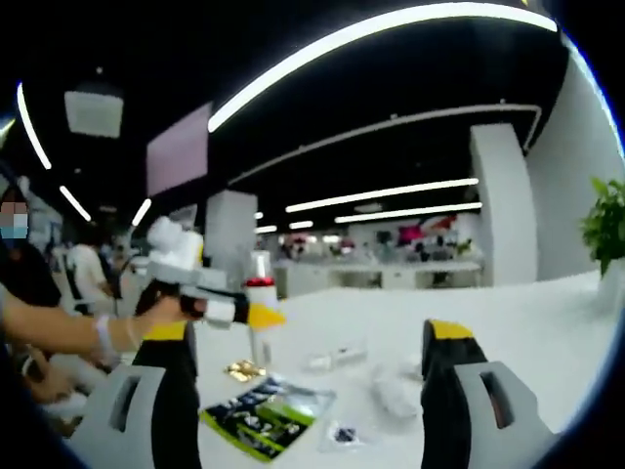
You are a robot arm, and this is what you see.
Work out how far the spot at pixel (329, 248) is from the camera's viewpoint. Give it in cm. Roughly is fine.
546 centimetres

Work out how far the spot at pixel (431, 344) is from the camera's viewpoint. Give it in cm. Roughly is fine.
7 centimetres

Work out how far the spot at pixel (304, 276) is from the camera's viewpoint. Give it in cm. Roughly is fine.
308 centimetres

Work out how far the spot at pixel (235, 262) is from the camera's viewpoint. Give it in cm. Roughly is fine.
440 centimetres

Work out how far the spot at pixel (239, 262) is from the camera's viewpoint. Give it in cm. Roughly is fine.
445 centimetres

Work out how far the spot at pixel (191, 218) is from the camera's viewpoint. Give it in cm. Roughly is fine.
82 centimetres

